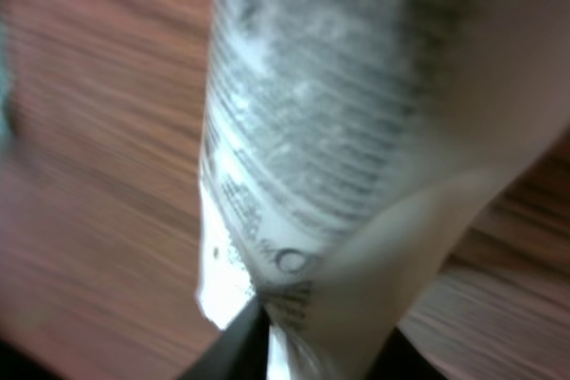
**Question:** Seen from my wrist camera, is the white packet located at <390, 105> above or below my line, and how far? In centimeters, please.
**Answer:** up 5.9cm

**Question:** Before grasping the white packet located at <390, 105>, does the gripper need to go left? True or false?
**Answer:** false

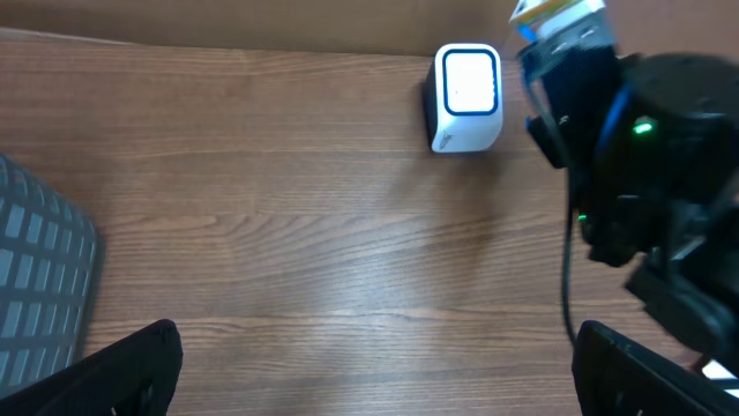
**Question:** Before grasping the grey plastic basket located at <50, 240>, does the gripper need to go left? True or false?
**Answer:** true

